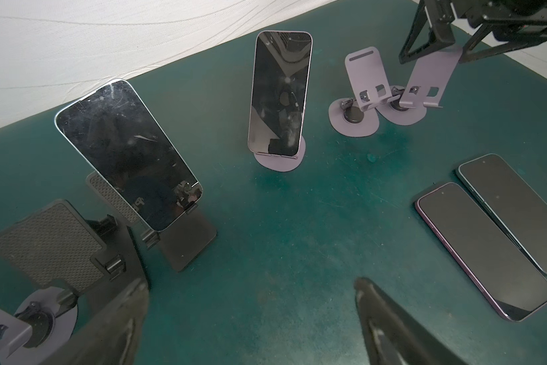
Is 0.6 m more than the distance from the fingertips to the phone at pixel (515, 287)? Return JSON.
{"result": true}
